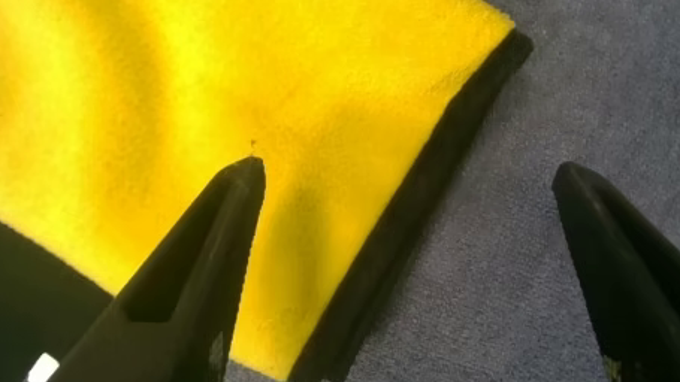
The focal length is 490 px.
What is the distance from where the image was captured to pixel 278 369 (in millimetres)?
149

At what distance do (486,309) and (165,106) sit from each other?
127mm

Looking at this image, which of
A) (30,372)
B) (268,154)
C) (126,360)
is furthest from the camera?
(30,372)

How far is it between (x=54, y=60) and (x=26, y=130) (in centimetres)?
2.4

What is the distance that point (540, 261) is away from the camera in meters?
0.164

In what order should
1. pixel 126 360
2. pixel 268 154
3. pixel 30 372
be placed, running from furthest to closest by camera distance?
pixel 30 372 → pixel 268 154 → pixel 126 360

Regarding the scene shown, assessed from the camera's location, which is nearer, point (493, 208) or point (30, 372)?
point (493, 208)

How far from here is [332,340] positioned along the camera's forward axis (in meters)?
0.141

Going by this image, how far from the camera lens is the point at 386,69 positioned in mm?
148

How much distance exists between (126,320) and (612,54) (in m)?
0.163

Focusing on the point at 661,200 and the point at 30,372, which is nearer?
the point at 661,200

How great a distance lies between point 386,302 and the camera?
0.170m

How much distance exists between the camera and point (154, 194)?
0.515ft

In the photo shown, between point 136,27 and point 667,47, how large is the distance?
0.175 m

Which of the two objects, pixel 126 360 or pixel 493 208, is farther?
pixel 493 208

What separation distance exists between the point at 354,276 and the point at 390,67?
6.4 centimetres

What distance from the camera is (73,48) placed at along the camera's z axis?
157 millimetres

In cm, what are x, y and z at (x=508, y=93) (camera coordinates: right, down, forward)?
(5.7, -3.3, 16.1)

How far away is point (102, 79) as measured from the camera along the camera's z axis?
156mm

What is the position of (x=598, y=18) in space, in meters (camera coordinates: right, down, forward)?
(0.087, -0.058, 0.158)

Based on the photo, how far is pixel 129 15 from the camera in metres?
0.158

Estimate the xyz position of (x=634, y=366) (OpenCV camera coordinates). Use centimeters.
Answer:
(5.3, 3.2, 8.3)

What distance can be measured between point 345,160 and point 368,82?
0.025m
